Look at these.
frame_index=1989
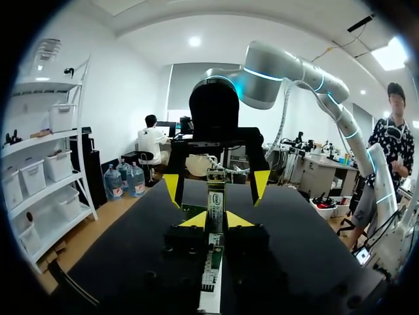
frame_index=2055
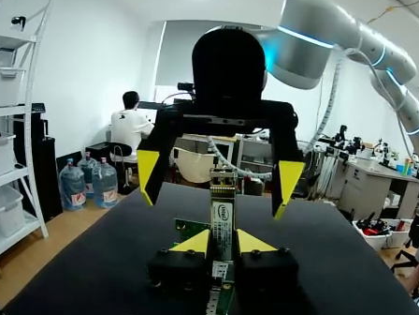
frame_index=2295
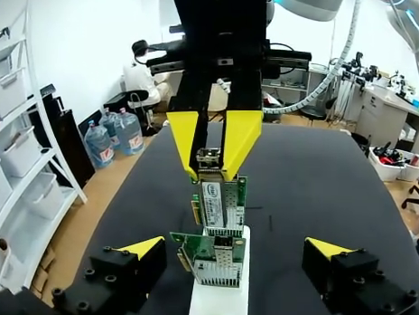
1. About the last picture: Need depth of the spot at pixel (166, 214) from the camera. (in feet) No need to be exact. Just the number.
1
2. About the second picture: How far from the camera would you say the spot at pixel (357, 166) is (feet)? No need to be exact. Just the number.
5
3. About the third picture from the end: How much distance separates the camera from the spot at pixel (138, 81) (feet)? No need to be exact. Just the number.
7
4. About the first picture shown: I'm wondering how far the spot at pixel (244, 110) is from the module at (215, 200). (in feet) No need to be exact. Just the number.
10
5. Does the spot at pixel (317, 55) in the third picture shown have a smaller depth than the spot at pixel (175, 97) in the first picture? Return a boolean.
True
